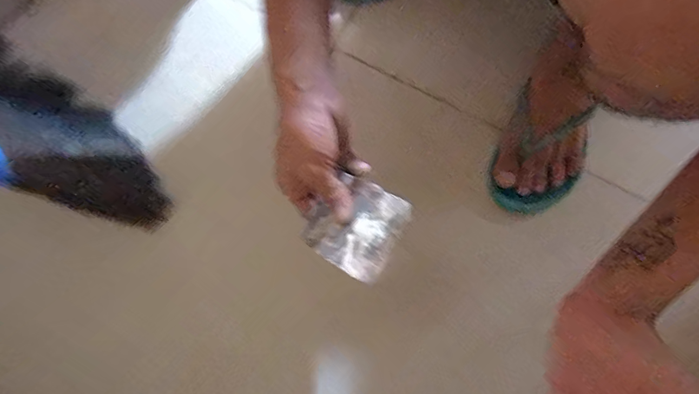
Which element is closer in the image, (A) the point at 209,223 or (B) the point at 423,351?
(B) the point at 423,351

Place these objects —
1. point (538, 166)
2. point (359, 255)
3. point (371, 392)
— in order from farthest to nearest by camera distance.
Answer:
point (371, 392)
point (538, 166)
point (359, 255)

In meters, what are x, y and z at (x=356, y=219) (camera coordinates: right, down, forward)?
(0.007, 0.021, 0.349)

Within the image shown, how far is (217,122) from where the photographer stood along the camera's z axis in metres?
0.56

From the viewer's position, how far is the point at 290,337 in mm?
592

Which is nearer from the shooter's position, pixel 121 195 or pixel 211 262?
pixel 121 195

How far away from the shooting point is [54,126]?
0.53 metres

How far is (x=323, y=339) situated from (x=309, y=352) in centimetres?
2.7

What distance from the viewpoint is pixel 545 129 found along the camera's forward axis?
0.45 m

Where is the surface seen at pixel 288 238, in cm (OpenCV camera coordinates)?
(-9.7, 6.8, 64.2)

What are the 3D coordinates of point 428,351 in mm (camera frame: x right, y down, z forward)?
(109, 211, 521)

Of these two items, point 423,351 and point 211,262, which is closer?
point 423,351

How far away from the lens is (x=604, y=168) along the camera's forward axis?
0.47 meters

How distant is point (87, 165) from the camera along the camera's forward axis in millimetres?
500

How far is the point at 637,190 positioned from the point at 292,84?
41.5 centimetres

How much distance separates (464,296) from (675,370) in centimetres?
24.4

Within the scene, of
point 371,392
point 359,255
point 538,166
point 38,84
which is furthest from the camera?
point 38,84

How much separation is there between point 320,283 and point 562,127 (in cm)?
41.2

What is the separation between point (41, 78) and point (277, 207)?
36.5cm

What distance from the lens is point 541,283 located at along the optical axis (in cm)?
47.7

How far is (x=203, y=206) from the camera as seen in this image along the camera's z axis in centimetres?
59.5

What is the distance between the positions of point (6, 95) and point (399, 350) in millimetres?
622

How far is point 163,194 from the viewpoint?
0.55 metres
